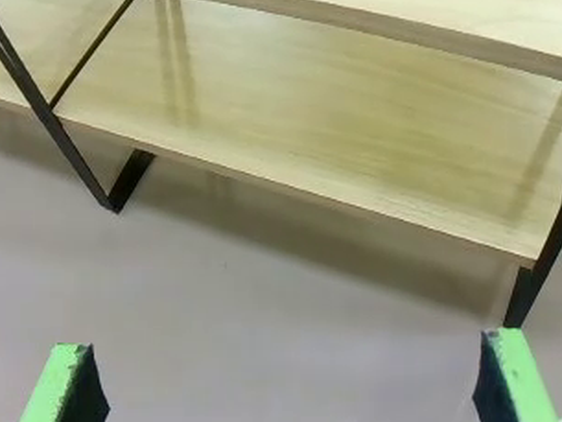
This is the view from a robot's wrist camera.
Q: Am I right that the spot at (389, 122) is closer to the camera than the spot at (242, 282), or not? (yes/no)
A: Yes.
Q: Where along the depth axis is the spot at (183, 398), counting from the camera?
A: Approximately 22.1 inches.
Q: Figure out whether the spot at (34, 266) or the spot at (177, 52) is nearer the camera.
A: The spot at (177, 52).
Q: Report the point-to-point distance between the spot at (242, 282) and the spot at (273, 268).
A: Approximately 1.3 inches.
